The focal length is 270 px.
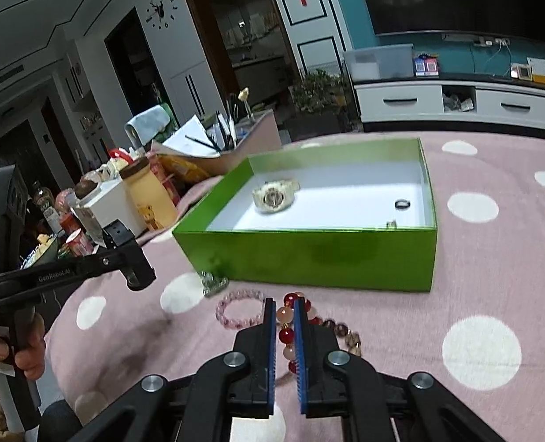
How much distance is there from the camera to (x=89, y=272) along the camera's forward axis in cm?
17.2

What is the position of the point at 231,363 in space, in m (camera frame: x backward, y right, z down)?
(-0.072, -0.013, 0.042)

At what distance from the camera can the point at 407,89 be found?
57.50 inches

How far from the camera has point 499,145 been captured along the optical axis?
37.1cm

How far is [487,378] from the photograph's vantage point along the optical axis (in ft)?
0.41

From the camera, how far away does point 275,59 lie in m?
3.46

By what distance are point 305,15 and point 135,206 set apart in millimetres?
2060

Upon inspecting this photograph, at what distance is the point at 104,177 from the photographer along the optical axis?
69.1 centimetres

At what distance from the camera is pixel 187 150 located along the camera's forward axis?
52.3cm

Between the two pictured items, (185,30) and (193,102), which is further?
(193,102)

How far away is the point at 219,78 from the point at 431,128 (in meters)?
2.05

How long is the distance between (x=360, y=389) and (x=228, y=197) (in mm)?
361

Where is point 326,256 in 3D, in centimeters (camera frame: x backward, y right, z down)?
(-23.1, 4.7, 3.1)

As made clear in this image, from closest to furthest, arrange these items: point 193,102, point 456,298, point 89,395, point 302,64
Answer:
point 456,298 → point 89,395 → point 302,64 → point 193,102

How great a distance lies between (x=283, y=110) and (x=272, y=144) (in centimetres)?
305.4

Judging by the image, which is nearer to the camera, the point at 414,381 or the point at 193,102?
the point at 414,381

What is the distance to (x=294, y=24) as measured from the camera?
1.77 meters
